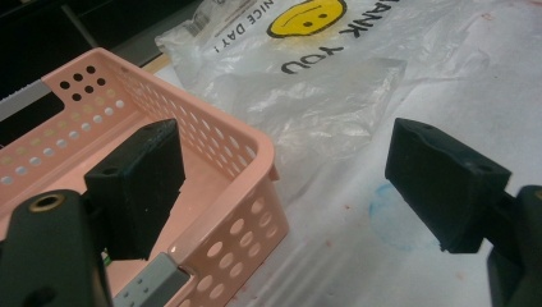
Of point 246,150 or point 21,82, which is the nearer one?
point 246,150

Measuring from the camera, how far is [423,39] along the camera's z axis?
0.290 metres

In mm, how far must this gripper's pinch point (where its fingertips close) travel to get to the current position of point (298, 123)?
153

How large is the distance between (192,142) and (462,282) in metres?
0.211

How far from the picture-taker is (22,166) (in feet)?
0.948

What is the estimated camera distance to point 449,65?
25.3cm

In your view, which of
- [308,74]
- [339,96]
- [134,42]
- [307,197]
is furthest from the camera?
[134,42]

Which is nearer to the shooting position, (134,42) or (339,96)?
(339,96)

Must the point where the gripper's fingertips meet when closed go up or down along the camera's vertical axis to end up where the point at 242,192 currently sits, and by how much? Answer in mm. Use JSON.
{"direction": "down", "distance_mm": 21}

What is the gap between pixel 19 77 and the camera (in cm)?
137.2

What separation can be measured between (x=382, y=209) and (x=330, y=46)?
216mm

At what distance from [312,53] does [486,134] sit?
0.649 feet

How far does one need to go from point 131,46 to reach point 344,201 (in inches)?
67.30

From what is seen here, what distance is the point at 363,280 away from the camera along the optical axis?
157 millimetres

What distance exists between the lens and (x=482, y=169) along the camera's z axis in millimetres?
69

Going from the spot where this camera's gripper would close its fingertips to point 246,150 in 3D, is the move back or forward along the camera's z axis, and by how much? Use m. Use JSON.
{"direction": "forward", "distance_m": 0.046}

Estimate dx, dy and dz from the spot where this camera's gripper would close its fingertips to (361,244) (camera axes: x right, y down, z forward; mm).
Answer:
(51, 61, 63)

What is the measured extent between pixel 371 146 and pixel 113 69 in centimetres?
27.4

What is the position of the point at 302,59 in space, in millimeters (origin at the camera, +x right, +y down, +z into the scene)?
(36, -111, 325)

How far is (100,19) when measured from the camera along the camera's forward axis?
1.388 meters

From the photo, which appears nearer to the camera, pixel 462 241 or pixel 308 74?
pixel 462 241

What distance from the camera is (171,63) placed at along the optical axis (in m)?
0.424

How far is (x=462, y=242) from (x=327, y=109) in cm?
19.6

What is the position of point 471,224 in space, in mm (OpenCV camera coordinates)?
(52, 18, 72)

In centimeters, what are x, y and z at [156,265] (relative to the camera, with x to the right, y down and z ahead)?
(-4.3, 4.2, 10.4)

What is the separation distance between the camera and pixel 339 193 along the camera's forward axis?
19.8cm

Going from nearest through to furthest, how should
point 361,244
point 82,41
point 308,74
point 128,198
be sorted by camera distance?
1. point 128,198
2. point 361,244
3. point 308,74
4. point 82,41
